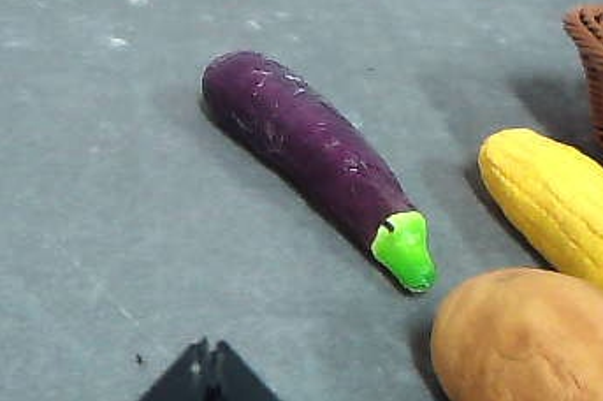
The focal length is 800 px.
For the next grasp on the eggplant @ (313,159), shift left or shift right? right
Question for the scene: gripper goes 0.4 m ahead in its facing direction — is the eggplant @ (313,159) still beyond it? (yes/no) No.
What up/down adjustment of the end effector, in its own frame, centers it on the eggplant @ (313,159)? Down by 0.032 m.
